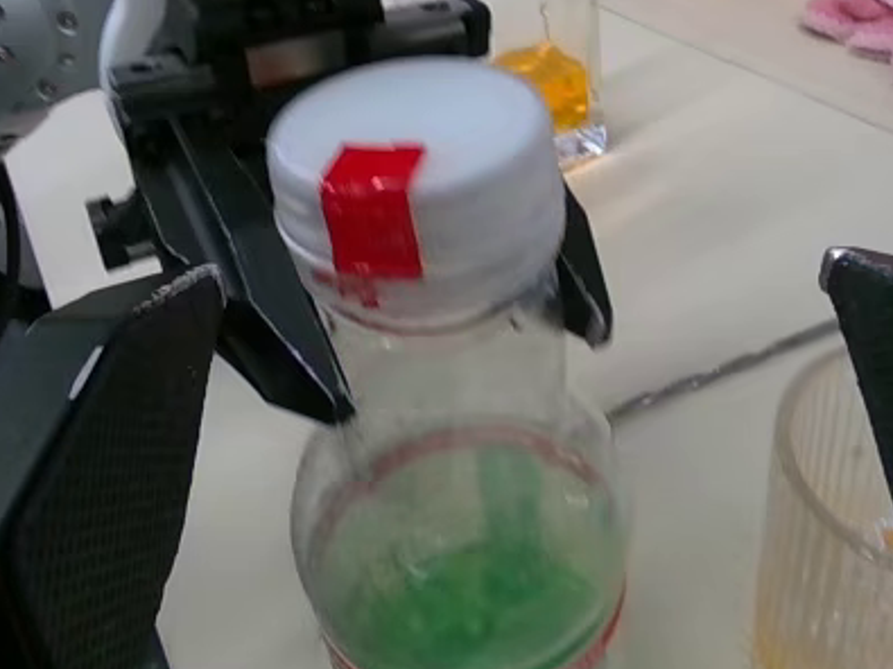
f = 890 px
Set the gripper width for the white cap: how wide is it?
Roughly 3.4 cm
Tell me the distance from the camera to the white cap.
Roughly 9.5 cm
